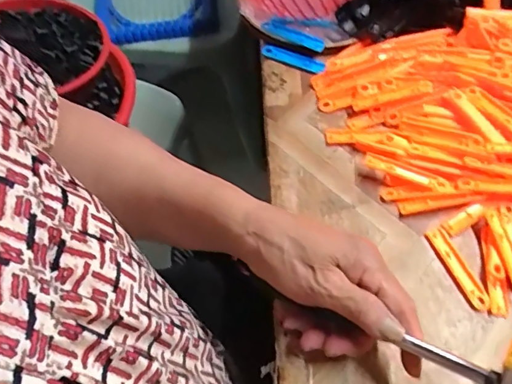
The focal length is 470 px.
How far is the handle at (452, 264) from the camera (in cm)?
38.7
